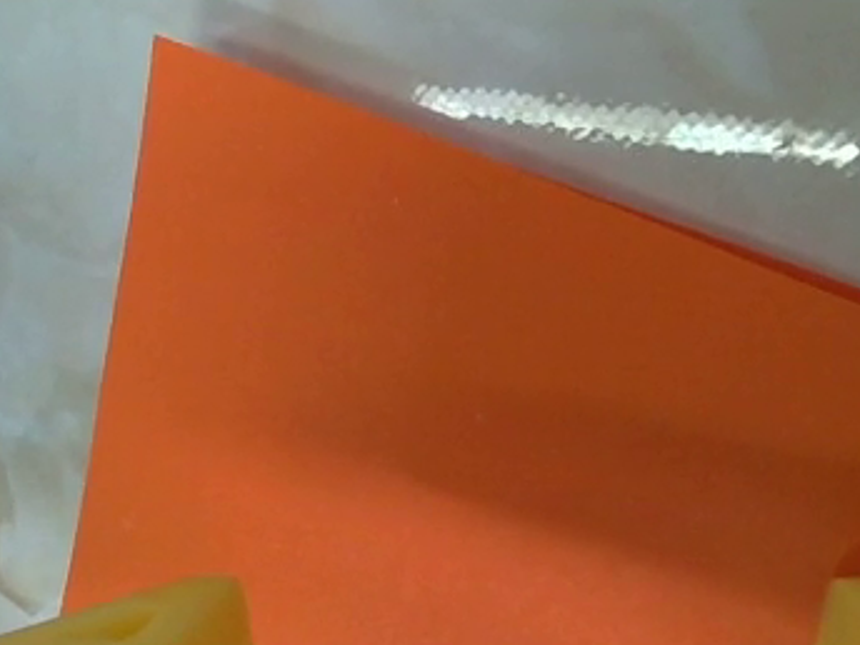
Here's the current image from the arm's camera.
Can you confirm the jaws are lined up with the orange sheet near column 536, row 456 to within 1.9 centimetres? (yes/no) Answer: yes
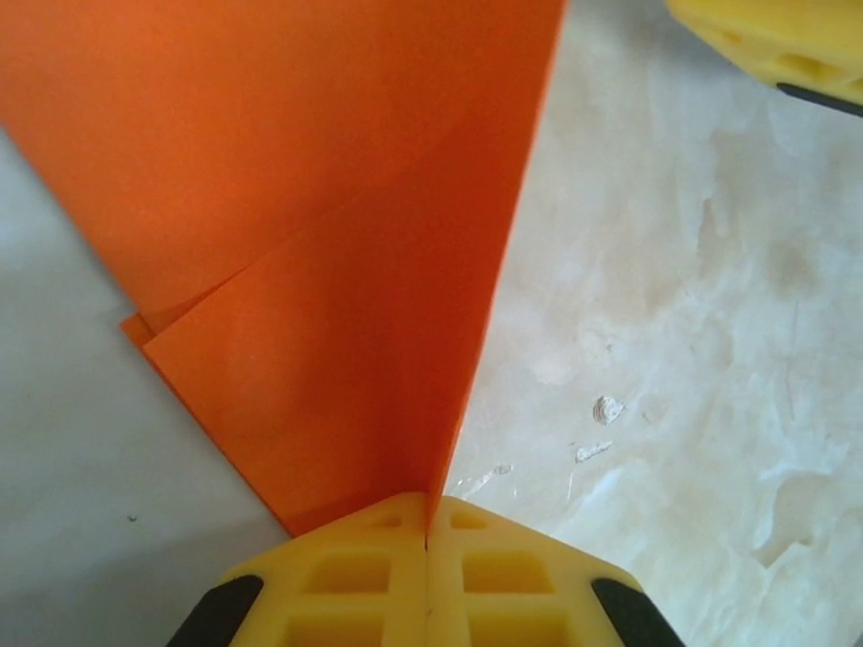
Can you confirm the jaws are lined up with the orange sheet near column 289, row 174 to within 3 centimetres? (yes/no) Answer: no
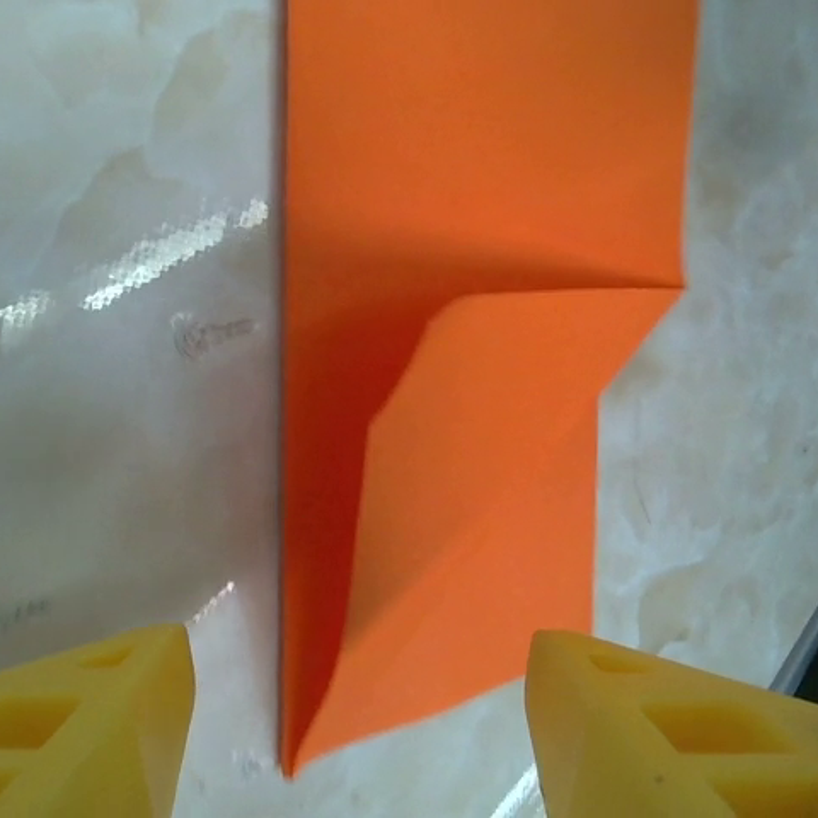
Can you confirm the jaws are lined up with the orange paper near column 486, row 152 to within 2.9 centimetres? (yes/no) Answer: no
